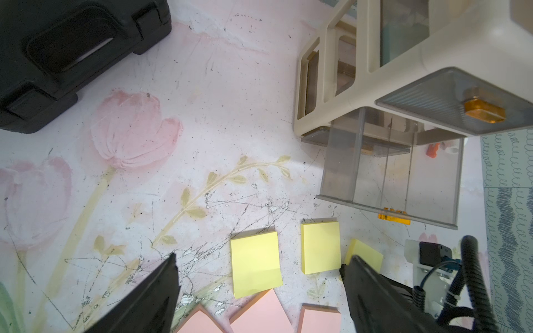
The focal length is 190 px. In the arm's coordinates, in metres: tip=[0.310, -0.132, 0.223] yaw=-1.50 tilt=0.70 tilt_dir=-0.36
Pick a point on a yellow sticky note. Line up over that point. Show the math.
Yellow sticky note: pixel (254, 250)
Where the gripper would land: (218, 218)
Error right in the picture ≈ 0.056 m
Error up in the picture ≈ -0.047 m
Picture right, in the arm's axes = (cos(yaw), sin(yaw)) = (cos(-1.50), sin(-1.50)) = (0.071, -0.997)
Picture up, in the arm's axes = (-sin(yaw), cos(yaw)) = (0.997, 0.071)
Move = error right · picture right + error up · picture up = 0.056 · (0.071, -0.997) + (-0.047) · (0.997, 0.071) = (-0.043, -0.059) m
Goal = tip + move = (0.310, -0.132) + (-0.043, -0.059) = (0.267, -0.191) m
Distance to move = √((-0.043)² + (-0.059)²) = 0.073 m
Already lined up (within 0.02 m)? 0.073 ≥ 0.02, so no
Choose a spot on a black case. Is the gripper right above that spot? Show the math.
Black case: pixel (50, 31)
Where the gripper would land: (218, 218)
Error right in the picture ≈ -0.189 m
Error up in the picture ≈ 0.198 m
Picture right, in the arm's axes = (cos(yaw), sin(yaw)) = (cos(-1.50), sin(-1.50)) = (0.071, -0.997)
Picture up, in the arm's axes = (-sin(yaw), cos(yaw)) = (0.997, 0.071)
Move = error right · picture right + error up · picture up = -0.189 · (0.071, -0.997) + 0.198 · (0.997, 0.071) = (0.184, 0.202) m
Goal = tip + move = (0.310, -0.132) + (0.184, 0.202) = (0.494, 0.070) m
Distance to move = √(0.184² + 0.202²) = 0.273 m
Lined up (within 0.02 m)? 0.273 ≥ 0.02, so no
